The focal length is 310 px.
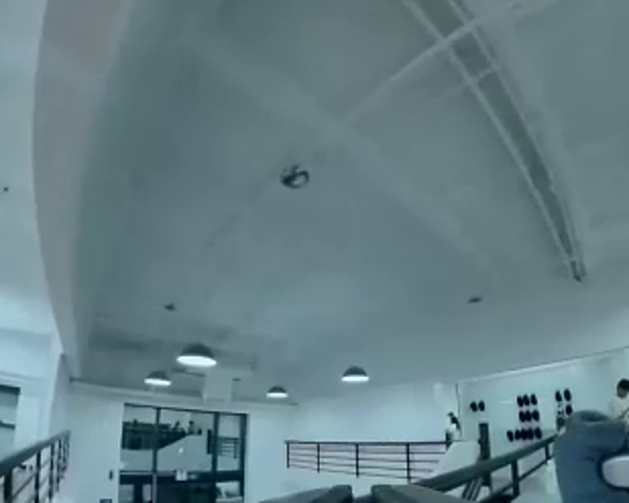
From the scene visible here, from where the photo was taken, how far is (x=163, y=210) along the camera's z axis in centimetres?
338.0

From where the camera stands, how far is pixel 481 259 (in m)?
3.945

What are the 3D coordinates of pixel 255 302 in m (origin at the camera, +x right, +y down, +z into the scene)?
(-1.003, 0.830, 5.147)

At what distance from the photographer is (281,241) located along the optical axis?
3.841m

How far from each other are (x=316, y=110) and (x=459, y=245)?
243.4cm

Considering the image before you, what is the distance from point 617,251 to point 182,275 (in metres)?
6.386

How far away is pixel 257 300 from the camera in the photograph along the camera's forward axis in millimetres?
5072

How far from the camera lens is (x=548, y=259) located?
3.754 metres

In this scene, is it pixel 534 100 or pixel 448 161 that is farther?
pixel 448 161

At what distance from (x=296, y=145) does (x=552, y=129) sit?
2159mm

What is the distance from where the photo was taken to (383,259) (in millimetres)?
4090

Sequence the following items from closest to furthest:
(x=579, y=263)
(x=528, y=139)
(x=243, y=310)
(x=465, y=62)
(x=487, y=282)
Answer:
(x=465, y=62) < (x=528, y=139) < (x=579, y=263) < (x=487, y=282) < (x=243, y=310)

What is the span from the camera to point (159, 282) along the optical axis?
4.584 meters

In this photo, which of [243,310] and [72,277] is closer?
[72,277]

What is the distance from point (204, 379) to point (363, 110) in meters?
5.944

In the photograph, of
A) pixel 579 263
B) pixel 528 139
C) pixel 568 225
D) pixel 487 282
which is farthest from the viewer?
pixel 487 282

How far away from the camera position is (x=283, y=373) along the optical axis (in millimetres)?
7354

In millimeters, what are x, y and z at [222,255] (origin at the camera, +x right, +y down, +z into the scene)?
(-1203, 28, 4091)

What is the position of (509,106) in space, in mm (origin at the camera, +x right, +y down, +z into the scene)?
(1430, -1191, 2103)

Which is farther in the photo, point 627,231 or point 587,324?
point 587,324

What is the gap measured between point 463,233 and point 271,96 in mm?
2565

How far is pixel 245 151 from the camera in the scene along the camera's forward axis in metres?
2.769

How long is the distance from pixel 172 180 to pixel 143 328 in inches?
162.96
